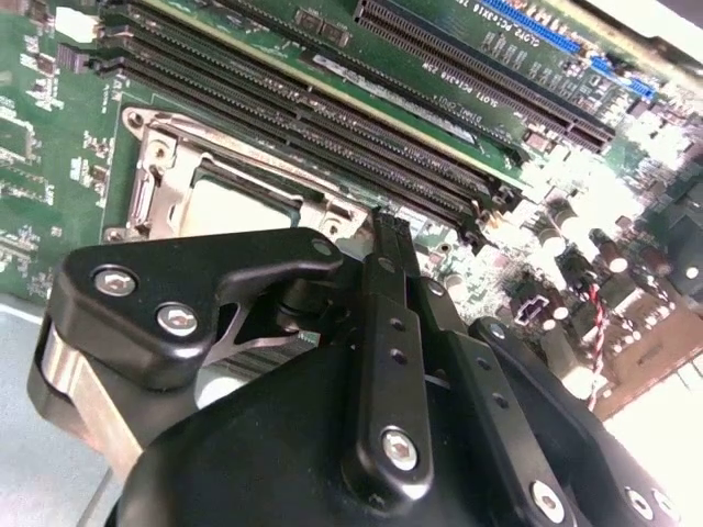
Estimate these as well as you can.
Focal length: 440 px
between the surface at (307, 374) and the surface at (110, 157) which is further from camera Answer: the surface at (110, 157)
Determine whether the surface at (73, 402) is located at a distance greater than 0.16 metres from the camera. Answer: no
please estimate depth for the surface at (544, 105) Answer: about 0.133 metres
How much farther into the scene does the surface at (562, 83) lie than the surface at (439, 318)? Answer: about 0.026 metres
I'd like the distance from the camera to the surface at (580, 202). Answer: about 0.160 metres
